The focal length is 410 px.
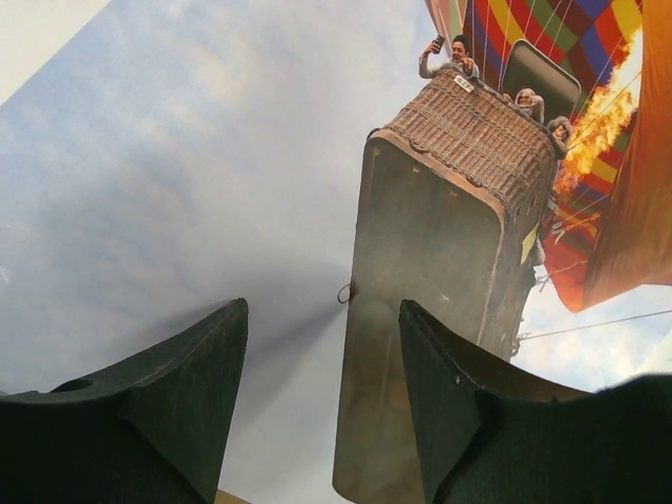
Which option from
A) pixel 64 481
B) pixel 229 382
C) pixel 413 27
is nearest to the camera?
pixel 64 481

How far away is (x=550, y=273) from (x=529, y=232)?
0.027 m

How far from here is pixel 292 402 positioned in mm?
165

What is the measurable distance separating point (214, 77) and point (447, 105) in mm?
93

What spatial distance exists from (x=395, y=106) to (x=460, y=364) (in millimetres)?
111

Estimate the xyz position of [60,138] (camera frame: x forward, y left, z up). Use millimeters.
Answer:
(120, 82, 35)

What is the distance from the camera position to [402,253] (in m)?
0.172

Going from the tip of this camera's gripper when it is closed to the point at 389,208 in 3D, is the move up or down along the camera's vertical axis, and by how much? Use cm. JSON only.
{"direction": "up", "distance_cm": 3.8}

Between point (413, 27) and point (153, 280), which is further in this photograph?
point (413, 27)

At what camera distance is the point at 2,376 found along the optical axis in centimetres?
12.4

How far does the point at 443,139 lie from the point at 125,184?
12.1 cm

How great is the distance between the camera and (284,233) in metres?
0.151

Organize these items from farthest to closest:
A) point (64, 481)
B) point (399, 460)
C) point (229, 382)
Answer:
point (399, 460) > point (229, 382) > point (64, 481)

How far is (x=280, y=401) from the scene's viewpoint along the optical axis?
0.163 m

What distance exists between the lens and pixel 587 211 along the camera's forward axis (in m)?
0.203

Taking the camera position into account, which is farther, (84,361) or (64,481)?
(84,361)

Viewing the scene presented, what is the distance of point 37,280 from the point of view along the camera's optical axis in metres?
0.124

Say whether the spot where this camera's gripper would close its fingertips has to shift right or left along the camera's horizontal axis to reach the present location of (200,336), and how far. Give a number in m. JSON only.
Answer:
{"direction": "left", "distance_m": 0.030}

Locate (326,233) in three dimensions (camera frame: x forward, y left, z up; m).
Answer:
(0.158, 0.005, 0.009)

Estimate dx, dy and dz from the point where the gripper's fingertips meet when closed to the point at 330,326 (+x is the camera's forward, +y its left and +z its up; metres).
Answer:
(0.017, -0.003, -0.009)

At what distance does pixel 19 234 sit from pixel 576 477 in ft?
0.477

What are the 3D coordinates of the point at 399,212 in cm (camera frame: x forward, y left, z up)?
(16.8, -2.5, 1.8)

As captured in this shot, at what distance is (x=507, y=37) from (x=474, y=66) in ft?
0.068

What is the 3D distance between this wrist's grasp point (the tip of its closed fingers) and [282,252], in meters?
0.025

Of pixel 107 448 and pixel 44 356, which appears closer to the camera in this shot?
pixel 107 448

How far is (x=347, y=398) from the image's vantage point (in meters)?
0.175

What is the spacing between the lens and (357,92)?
154mm
